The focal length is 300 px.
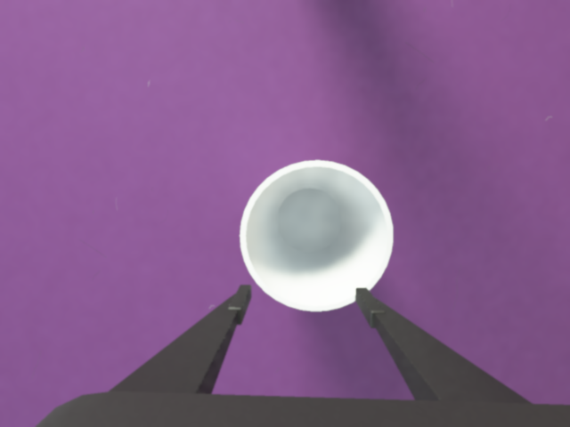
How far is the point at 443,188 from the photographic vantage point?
0.797 ft

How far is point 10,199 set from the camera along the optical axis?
25.6 centimetres

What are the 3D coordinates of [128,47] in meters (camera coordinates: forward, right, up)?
(0.241, -0.127, 0.134)

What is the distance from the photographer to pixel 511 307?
0.821ft

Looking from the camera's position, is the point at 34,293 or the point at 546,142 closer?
the point at 546,142

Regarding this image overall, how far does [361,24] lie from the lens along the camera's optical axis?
0.233 m

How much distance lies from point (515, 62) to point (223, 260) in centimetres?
28.2

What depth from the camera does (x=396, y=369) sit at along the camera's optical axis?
0.259m

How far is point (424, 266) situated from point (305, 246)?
4.00 inches

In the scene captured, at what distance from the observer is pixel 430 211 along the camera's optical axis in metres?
0.245

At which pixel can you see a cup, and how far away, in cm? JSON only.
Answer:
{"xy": [316, 235], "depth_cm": 24.6}

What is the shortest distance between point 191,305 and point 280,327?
0.263ft

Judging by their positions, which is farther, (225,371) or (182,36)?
(225,371)

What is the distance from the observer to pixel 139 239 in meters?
0.255

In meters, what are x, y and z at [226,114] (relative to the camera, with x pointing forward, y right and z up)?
(0.243, -0.048, 0.081)

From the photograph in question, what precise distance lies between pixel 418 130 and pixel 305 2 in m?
0.135

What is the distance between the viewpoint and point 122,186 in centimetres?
25.1
